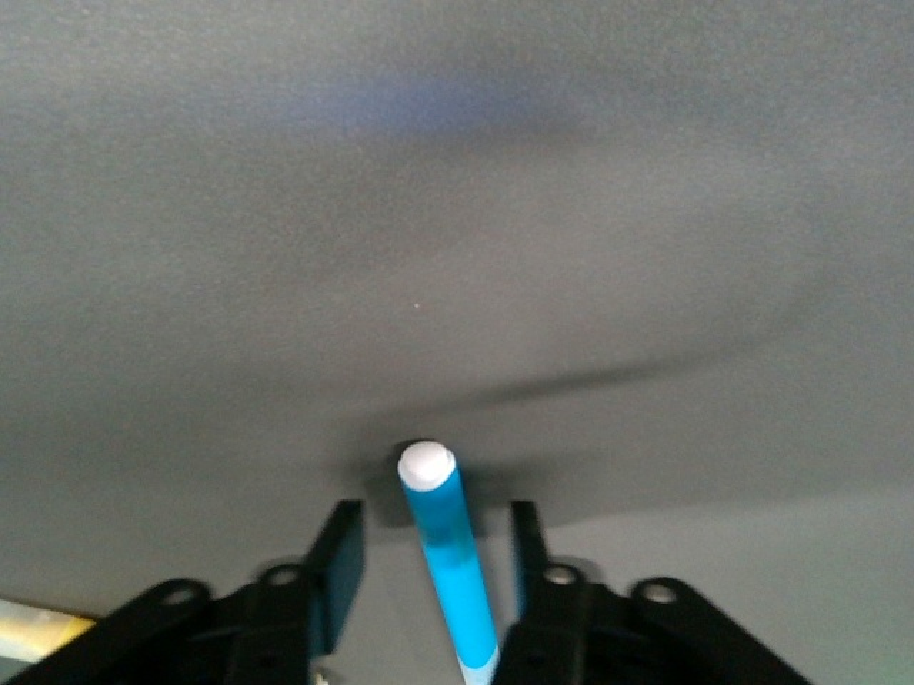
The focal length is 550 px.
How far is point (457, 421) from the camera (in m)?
0.14
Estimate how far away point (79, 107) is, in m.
0.10
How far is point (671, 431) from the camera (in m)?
0.15
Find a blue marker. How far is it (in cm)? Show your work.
Pixel: (446, 550)
Opposite edges: (428, 571), (478, 555)
Apparent span = √((478 - 428)² + (571 - 555)²) = 52 px
Real span ≈ 1.6 cm
Depth = focal length × real span / apparent span = 550 × 1.6 / 52 = 16.9 cm
